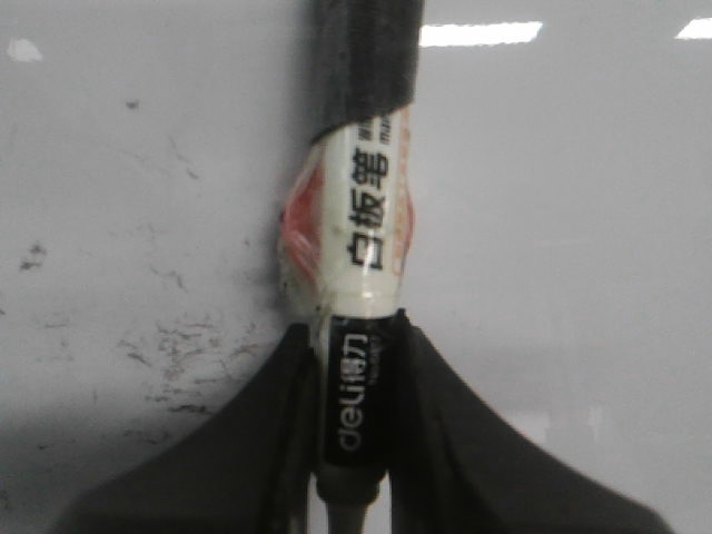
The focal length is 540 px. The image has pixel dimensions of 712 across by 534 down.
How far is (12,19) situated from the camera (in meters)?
0.105

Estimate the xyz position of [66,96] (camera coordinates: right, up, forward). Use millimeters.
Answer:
(-58, 29, 111)

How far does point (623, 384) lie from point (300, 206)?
100 mm

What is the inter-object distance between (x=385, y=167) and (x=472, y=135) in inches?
1.03

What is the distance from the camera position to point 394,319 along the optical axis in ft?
0.364

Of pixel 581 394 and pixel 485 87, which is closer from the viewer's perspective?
pixel 485 87

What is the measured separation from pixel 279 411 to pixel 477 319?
67mm

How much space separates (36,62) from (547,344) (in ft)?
0.432

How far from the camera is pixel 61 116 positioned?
4.40 inches

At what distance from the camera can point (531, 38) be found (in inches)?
4.57

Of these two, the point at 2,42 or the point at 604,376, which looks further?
the point at 604,376

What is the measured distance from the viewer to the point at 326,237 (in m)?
0.108

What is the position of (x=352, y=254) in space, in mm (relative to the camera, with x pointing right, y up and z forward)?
(-1, -2, 107)

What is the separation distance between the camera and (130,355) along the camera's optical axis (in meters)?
0.130

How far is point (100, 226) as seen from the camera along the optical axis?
119 millimetres

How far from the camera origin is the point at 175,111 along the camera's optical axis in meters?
0.114

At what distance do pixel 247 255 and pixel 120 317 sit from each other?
0.107ft

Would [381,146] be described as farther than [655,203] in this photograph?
No

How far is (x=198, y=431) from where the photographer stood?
0.259 feet

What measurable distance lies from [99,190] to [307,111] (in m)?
0.047

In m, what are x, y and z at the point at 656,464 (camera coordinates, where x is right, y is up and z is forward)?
(0.086, -0.063, 0.157)
